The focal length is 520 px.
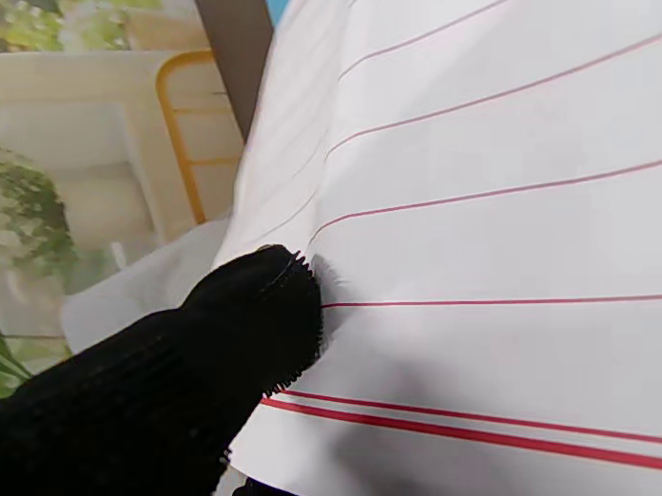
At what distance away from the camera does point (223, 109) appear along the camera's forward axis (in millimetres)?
534

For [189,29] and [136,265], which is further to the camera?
[189,29]

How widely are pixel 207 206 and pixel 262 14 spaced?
0.174 meters

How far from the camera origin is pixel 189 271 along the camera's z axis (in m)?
0.450

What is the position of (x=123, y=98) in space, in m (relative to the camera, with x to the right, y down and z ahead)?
(-0.190, -0.136, 0.490)

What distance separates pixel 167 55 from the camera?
524 mm

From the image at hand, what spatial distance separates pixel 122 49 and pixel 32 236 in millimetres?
201

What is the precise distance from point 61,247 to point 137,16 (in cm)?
24.5

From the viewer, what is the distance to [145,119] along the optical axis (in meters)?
0.493

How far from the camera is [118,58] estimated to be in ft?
1.642

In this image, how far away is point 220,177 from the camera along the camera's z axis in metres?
0.509

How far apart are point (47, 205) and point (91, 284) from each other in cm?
7.4

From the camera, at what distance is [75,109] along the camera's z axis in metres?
0.467

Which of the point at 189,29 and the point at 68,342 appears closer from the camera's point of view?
the point at 68,342

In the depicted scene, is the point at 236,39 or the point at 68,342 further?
the point at 236,39

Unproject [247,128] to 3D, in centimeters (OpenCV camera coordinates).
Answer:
(-8.0, -11.2, 51.1)

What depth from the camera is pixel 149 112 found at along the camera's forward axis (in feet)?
1.630

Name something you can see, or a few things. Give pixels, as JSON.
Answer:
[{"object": "paper", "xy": [586, 225]}]
